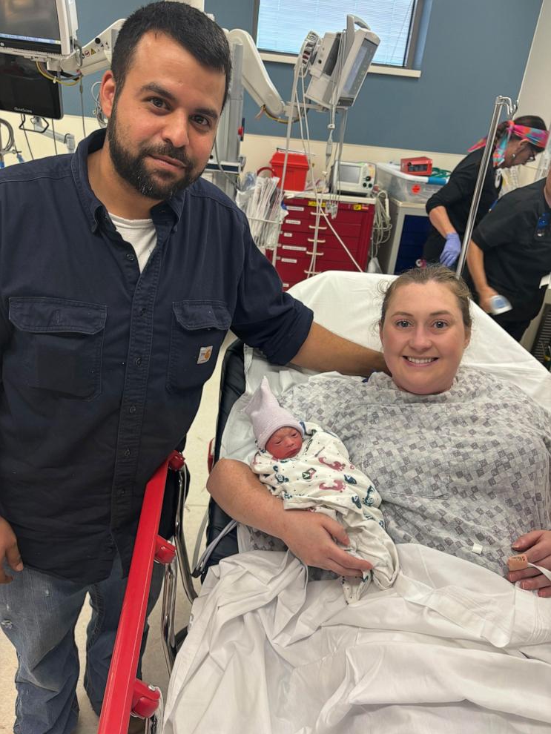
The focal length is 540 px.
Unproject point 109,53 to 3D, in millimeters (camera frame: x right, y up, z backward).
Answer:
(-661, 1247, -2132)

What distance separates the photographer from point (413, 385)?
4.49 feet

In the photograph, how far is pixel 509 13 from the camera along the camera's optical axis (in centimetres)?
444

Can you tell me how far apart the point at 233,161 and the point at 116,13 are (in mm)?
2819

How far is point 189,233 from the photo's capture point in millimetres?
1114

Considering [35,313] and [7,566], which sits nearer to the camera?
[35,313]

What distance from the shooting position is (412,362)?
4.48ft

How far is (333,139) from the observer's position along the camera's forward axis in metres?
4.77

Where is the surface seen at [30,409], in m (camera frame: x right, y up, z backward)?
(-0.46, -0.08, -1.01)

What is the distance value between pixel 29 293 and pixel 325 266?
137 inches

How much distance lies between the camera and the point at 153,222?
1.05m

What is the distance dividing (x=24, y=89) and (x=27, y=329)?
6.10 ft

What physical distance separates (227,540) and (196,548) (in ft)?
1.32

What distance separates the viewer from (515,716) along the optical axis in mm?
818

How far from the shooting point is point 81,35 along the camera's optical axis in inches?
177

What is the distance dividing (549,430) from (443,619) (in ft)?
2.06

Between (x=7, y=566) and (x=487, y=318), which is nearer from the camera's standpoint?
(x=7, y=566)

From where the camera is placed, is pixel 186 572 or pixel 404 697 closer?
pixel 404 697

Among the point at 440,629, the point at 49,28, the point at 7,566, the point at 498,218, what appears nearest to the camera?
the point at 440,629

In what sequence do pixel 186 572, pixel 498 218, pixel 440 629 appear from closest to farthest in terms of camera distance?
pixel 440 629
pixel 186 572
pixel 498 218

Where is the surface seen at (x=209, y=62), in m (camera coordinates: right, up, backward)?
(-0.12, 0.54, -0.95)

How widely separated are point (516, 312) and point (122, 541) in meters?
2.15

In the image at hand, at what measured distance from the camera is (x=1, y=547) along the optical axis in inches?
41.4
